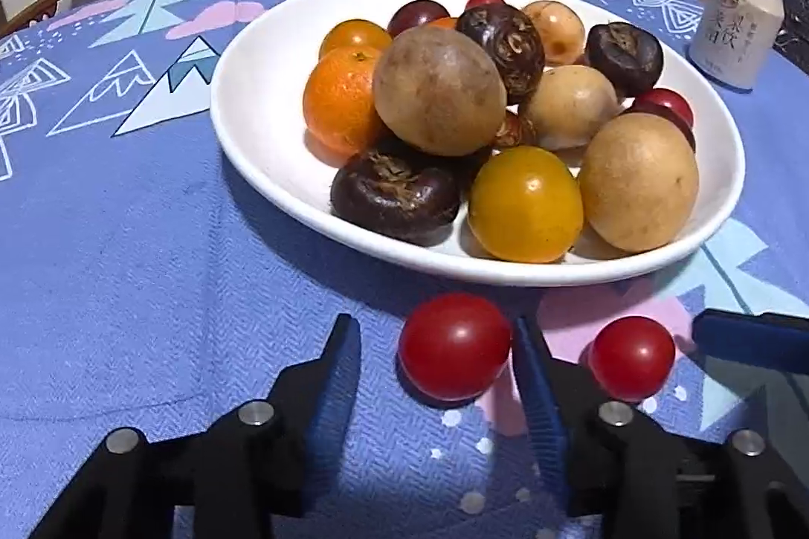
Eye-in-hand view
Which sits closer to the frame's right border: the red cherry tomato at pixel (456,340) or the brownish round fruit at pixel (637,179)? the brownish round fruit
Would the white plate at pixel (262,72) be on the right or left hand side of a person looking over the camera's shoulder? left
